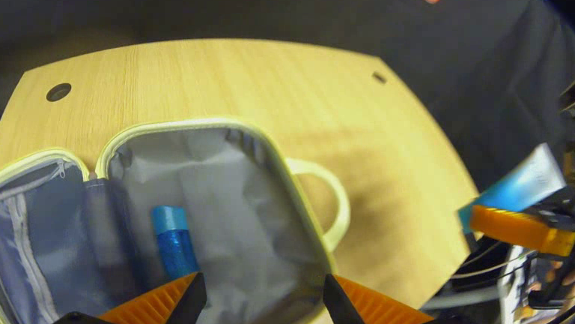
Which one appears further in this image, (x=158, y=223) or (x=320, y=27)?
(x=320, y=27)

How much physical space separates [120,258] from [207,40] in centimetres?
58.7

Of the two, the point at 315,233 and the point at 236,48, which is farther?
the point at 236,48

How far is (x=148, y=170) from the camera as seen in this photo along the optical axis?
0.285m

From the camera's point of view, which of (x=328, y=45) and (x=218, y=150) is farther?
(x=328, y=45)

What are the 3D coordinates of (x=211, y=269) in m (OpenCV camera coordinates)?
(-0.089, 0.146, 0.249)

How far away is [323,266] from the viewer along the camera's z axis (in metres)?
0.240

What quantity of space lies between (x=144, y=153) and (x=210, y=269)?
0.626 ft

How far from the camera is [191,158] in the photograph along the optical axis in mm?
315

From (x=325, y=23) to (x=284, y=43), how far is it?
136 mm

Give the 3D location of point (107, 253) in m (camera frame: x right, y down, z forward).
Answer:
(-0.172, 0.098, 0.166)

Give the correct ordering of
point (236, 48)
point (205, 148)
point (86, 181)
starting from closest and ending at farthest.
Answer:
point (86, 181)
point (205, 148)
point (236, 48)

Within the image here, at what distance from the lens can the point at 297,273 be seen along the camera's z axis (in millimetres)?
264

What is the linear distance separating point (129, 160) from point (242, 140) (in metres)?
0.158

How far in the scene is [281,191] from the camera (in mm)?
297

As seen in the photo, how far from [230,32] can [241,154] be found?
0.370m

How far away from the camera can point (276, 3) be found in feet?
1.387

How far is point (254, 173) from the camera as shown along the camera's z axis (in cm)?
32.6

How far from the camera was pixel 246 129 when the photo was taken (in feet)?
1.013

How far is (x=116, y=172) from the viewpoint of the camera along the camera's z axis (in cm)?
23.9

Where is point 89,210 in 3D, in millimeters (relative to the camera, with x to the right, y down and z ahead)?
(-199, 52, 176)

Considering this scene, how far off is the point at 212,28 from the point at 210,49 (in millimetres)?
81

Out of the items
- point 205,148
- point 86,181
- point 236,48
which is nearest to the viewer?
point 86,181
